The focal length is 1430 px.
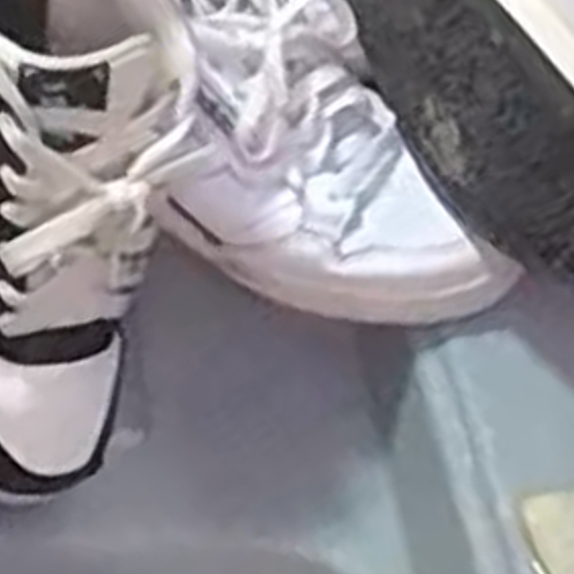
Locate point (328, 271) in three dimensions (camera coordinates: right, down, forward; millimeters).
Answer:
(16, -6, 574)

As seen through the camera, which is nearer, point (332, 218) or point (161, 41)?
point (161, 41)

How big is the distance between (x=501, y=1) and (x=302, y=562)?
0.805 ft

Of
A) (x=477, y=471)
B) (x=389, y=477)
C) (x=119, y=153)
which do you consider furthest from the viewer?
(x=389, y=477)

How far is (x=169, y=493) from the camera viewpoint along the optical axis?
608 millimetres

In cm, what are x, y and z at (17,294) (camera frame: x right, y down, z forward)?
(-9.8, 0.3, 51.4)

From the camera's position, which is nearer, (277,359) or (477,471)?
(477,471)

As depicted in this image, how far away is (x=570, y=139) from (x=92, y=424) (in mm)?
213

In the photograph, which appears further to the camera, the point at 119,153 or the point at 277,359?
the point at 277,359

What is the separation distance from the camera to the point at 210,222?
0.58 metres

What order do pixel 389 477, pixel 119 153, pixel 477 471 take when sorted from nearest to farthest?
pixel 119 153
pixel 477 471
pixel 389 477

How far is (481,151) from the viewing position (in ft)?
1.76

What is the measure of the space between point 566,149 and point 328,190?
11.0 cm

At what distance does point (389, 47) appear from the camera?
0.58 meters

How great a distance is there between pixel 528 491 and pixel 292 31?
0.656ft

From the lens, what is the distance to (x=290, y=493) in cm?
61.9

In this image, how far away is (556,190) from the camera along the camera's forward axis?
0.51 metres

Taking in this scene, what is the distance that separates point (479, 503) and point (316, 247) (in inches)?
4.58

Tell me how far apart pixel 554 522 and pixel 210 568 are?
15.7 cm

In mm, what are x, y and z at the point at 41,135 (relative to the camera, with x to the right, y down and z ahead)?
(-82, -51, 477)

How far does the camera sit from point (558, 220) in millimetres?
513

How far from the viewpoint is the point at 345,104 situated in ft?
1.95

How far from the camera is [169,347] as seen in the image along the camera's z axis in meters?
0.65
